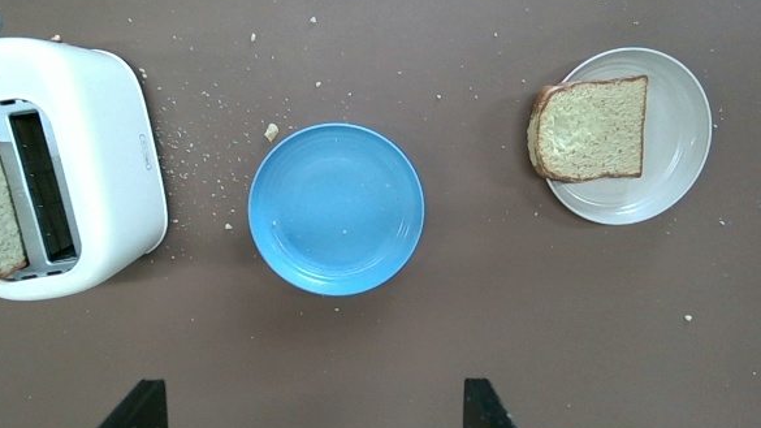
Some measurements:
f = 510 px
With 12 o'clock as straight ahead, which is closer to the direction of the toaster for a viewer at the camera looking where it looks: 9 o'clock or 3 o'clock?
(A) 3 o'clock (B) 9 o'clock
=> (B) 9 o'clock
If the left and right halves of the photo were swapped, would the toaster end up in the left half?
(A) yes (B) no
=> (B) no
